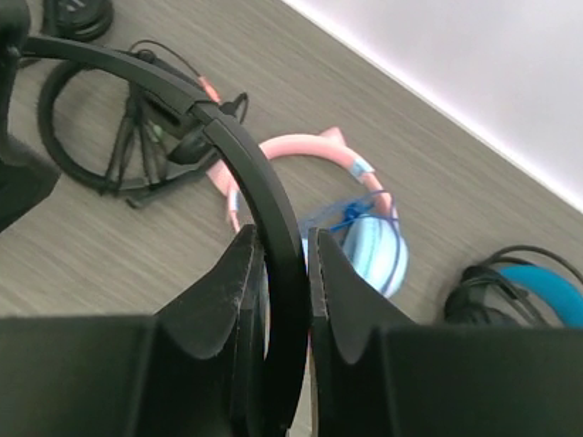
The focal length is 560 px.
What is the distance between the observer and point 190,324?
0.080 meters

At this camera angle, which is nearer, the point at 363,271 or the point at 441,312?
the point at 363,271

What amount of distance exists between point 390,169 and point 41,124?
0.386 m

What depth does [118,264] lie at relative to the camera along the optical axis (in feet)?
1.765

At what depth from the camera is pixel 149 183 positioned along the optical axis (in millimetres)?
536

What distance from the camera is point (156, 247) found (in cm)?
55.3

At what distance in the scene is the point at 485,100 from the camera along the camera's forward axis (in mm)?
680

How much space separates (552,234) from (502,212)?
75 millimetres

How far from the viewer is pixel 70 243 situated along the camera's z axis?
0.531 m

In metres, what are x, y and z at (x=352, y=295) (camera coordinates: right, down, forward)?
(0.010, 0.013, 0.094)

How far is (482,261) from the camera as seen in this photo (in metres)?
0.629

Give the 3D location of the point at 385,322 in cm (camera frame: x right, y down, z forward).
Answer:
(1.4, 1.5, 8.3)

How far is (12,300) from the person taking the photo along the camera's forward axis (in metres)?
0.502

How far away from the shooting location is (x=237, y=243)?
4.94 inches

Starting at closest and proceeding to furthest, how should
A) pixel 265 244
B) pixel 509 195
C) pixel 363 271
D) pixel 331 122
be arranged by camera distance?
1. pixel 265 244
2. pixel 363 271
3. pixel 331 122
4. pixel 509 195

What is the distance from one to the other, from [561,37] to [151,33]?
455mm

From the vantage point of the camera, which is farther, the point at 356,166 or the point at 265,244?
the point at 356,166

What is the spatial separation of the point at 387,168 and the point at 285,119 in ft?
0.445

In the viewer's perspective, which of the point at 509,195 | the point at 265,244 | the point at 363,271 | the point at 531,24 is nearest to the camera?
the point at 265,244

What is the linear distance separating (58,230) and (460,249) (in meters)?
0.438

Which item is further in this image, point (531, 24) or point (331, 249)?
point (531, 24)

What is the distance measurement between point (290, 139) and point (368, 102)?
14.1 centimetres

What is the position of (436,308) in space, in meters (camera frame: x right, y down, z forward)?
(0.160, 0.098, 0.621)
